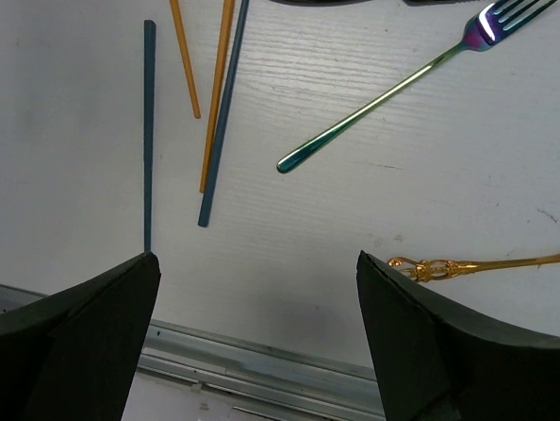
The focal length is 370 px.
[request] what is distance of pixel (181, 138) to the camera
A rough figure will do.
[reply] Approx. 11 inches
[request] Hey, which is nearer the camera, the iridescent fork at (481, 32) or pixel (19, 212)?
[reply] The iridescent fork at (481, 32)
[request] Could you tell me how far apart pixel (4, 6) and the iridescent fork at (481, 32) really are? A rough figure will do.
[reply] Approx. 14 inches
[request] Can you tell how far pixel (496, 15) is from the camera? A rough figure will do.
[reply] Approx. 10 inches
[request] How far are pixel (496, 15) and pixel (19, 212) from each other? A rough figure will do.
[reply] Approx. 15 inches
